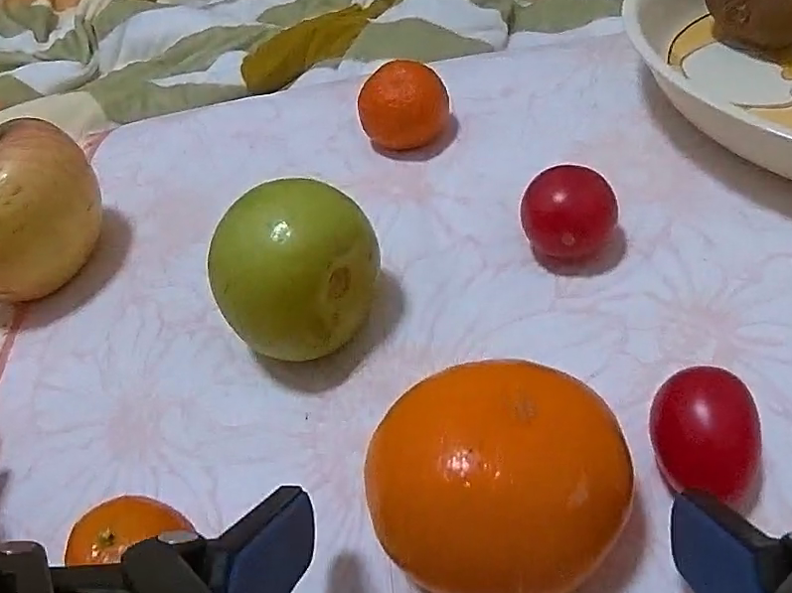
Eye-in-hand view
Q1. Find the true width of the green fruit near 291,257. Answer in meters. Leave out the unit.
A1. 0.049

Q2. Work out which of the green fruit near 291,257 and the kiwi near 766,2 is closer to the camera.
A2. green fruit

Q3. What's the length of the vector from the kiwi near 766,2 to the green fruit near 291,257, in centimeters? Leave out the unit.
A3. 23.3

